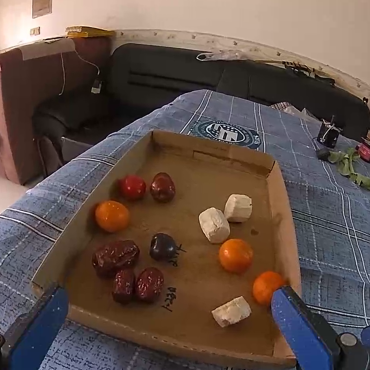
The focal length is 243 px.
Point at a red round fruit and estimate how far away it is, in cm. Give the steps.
Pixel: (133, 187)
Edge pixels: (119, 187), (146, 187)
Apparent span = 146 - 119 = 27 px
True span ≈ 3.1 cm
Distance from the camera = focal length * true span / apparent span = 243 * 3.1 / 27 = 27.9 cm
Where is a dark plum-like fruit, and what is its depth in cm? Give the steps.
Pixel: (163, 246)
Edge pixels: (150, 247), (177, 247)
Apparent span = 177 - 150 = 27 px
True span ≈ 2.5 cm
Distance from the camera = focal length * true span / apparent span = 243 * 2.5 / 27 = 22.5 cm
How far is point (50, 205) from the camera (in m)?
0.259
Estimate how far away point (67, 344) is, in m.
0.147
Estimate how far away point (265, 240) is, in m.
0.261
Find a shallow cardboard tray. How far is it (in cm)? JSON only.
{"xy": [286, 204], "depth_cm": 26.0}
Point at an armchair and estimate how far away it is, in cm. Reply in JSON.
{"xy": [22, 110], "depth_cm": 114.9}
